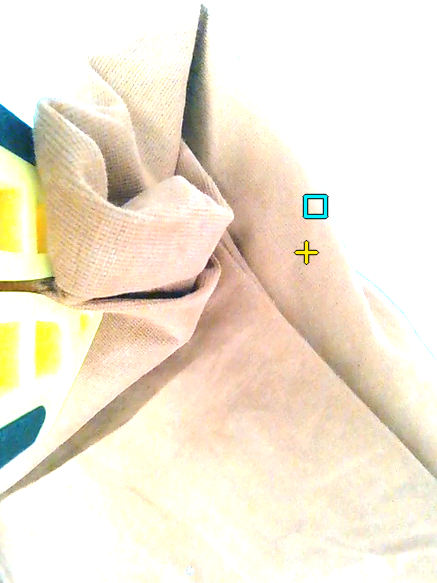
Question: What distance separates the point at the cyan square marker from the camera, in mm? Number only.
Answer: 121

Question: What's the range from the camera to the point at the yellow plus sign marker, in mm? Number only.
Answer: 124

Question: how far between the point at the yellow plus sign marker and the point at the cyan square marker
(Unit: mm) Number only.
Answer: 16

